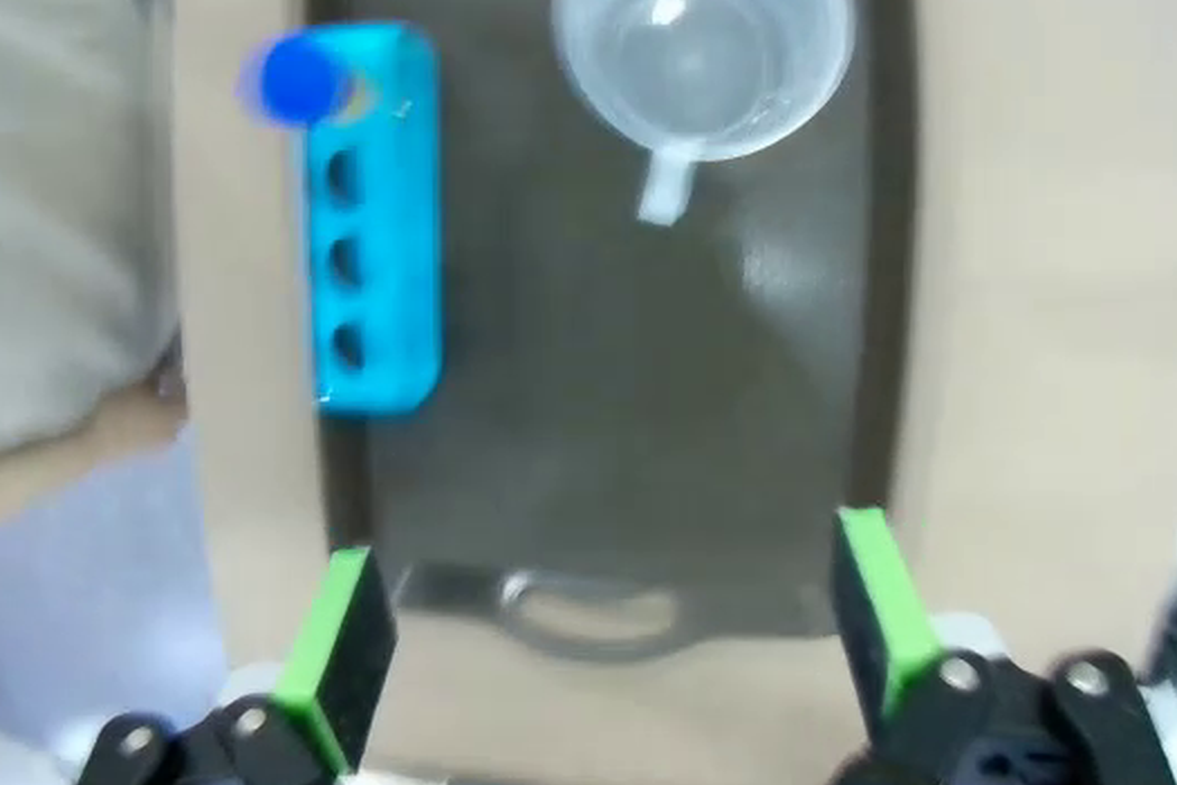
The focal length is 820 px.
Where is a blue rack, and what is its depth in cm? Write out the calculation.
Location: (371, 225)
Edges: (340, 26), (363, 416)
Size in pixels = √((363 - 340)² + (416 - 26)²) = 391 px
Physical size ≈ 17.8 cm
Depth = focal length × physical size / size in pixels = 820 × 17.8 / 391 = 37.3 cm
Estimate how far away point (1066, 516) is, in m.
0.379
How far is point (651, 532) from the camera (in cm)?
41.3
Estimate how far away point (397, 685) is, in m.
0.463
